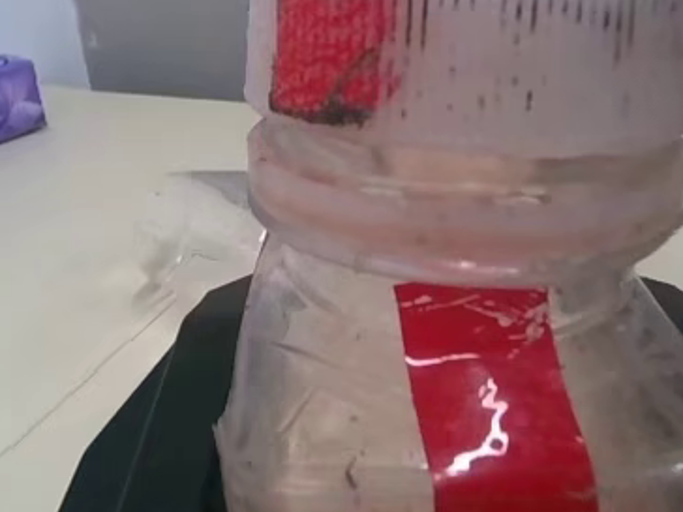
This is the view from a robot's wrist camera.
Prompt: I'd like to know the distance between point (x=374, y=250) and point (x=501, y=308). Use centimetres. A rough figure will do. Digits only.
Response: 1

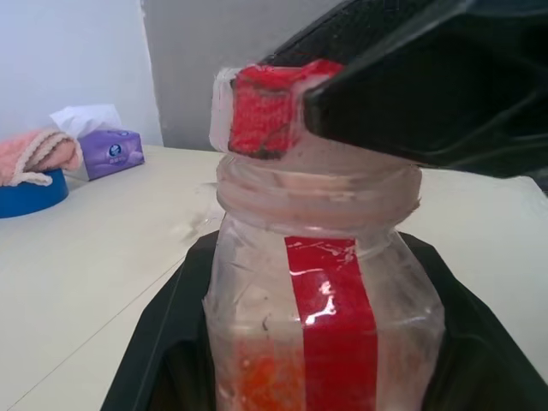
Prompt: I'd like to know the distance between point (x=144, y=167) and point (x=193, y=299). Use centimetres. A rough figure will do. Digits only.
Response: 66

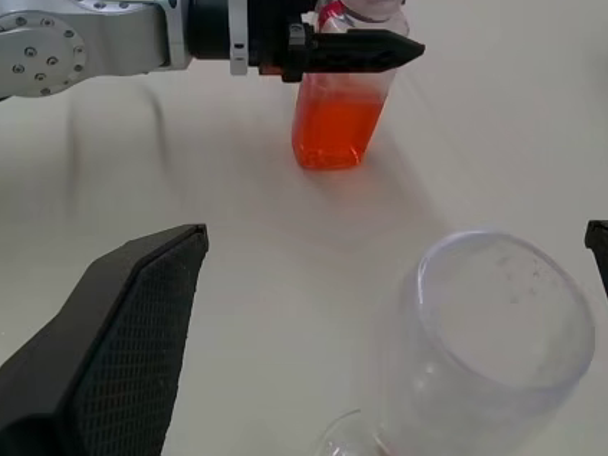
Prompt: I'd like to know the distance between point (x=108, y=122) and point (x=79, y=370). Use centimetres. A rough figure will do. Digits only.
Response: 41

